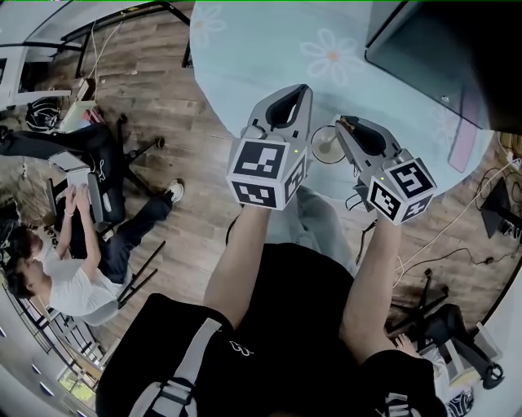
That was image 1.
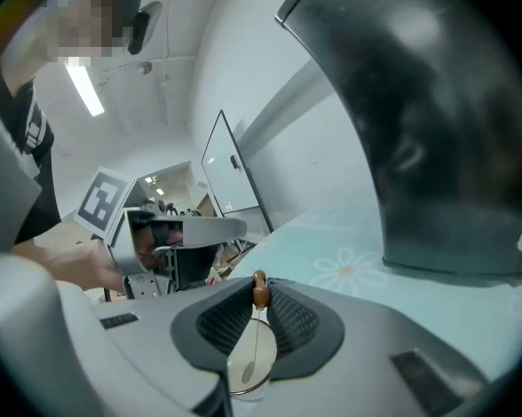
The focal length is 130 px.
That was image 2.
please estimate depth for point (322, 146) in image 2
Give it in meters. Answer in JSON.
{"estimate_m": 0.75}
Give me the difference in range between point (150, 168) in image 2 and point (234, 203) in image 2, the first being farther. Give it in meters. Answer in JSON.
{"estimate_m": 0.66}
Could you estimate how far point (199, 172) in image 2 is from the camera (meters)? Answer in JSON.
{"estimate_m": 2.53}
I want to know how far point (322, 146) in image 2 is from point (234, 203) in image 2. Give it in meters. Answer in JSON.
{"estimate_m": 1.00}
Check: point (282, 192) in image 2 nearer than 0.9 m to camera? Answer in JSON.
{"estimate": false}
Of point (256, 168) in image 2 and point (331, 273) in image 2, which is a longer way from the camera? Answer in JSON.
{"estimate": "point (256, 168) in image 2"}
